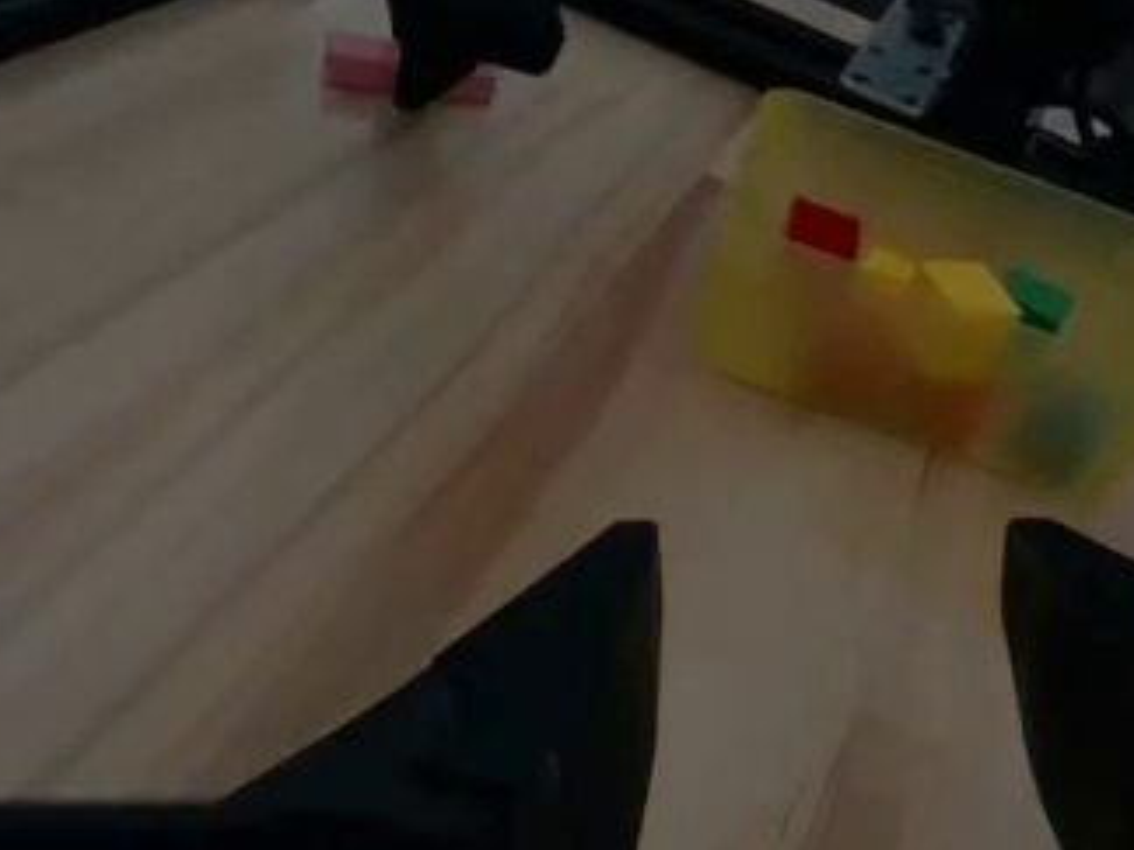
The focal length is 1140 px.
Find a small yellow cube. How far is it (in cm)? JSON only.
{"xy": [964, 313], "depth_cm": 40.0}
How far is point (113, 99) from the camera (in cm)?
44.0
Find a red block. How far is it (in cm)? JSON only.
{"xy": [358, 57], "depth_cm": 50.1}
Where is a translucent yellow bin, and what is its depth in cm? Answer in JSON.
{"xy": [1090, 390], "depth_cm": 41.4}
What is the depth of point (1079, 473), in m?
0.432
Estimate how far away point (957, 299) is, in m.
0.400
